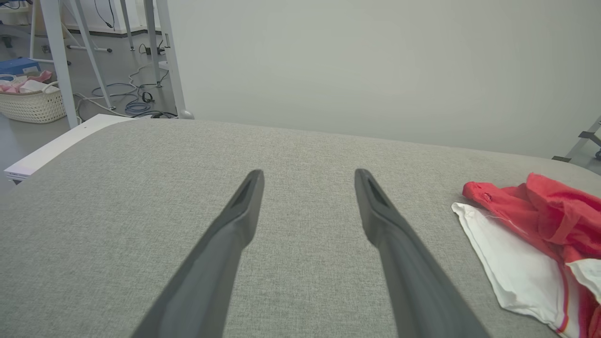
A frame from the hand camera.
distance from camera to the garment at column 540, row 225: 25.0 centimetres.
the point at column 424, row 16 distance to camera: 49.4 centimetres.
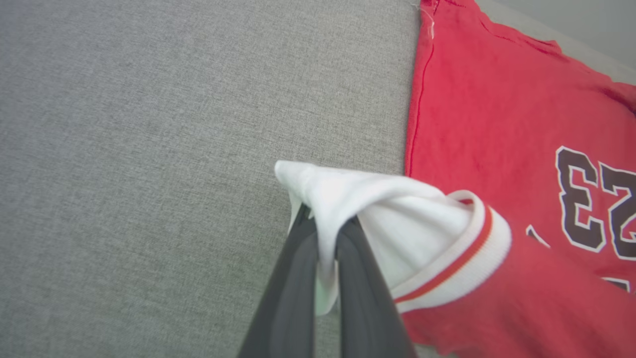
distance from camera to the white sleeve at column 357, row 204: 8.5 centimetres.
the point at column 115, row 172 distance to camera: 13.1 centimetres.
